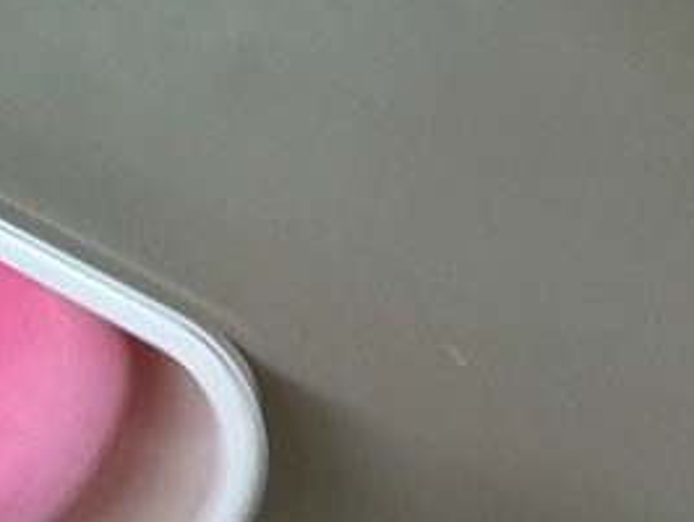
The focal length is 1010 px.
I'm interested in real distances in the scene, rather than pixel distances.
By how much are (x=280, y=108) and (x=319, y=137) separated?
0.025 m

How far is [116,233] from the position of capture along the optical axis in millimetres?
553

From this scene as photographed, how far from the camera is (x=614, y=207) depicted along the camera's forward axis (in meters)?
0.525

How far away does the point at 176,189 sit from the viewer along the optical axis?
0.550m

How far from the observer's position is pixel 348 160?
540 millimetres

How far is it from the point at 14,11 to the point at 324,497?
301 mm

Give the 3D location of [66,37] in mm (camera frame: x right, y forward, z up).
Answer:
(-143, 556, 116)

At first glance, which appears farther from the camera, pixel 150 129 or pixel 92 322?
pixel 150 129

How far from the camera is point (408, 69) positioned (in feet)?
1.760

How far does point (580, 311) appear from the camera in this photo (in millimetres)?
527

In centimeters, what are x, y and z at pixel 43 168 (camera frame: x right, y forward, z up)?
(-15.6, 55.7, 4.8)

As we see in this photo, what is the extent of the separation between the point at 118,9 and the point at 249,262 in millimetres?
148

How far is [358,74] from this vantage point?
539mm

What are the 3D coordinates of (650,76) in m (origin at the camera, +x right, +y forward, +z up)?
(0.162, 0.522, 0.098)

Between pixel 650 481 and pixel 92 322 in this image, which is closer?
pixel 92 322

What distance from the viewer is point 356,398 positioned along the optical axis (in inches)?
21.25

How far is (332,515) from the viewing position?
541 mm

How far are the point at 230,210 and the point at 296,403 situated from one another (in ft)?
0.352

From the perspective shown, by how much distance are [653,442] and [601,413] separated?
3.2 cm

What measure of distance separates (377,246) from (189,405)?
0.126 metres
